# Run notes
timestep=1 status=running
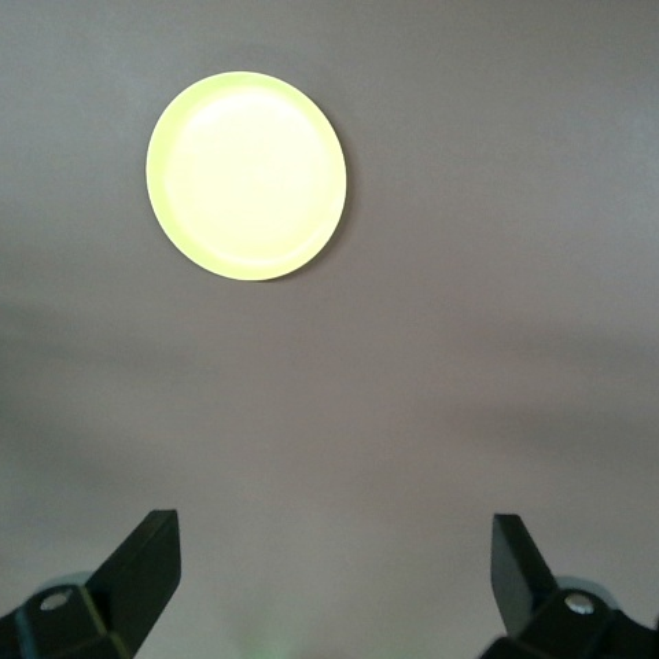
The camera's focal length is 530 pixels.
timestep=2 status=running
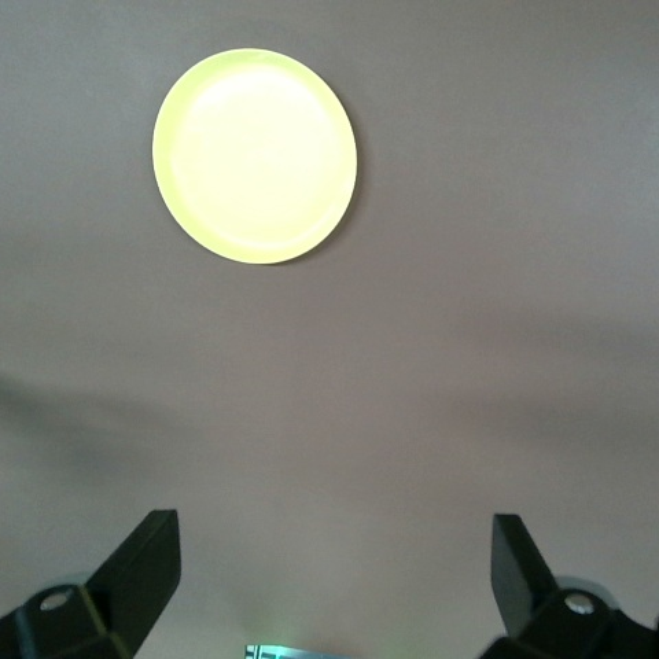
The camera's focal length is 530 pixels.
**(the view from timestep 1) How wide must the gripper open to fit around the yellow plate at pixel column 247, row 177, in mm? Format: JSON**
{"answer_mm": 186}

